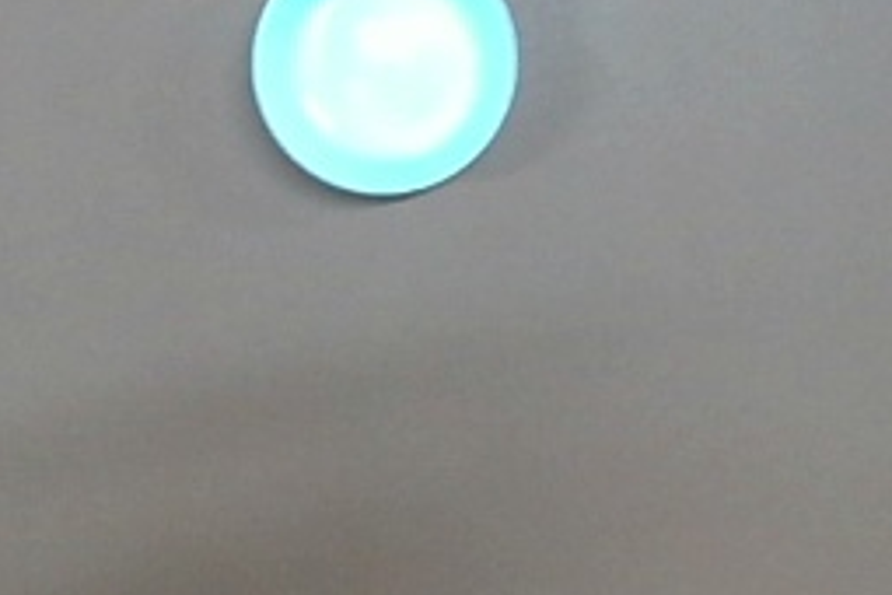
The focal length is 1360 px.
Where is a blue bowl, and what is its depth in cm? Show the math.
Location: (390, 61)
Endpoints: (250, 64), (519, 64)
Apparent span = 519 - 250 = 269 px
Physical span ≈ 12.7 cm
Depth = focal length * physical span / apparent span = 1360 * 12.7 / 269 = 64.2 cm
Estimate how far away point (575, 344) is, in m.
0.69
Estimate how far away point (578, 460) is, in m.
0.69
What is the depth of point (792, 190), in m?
0.67
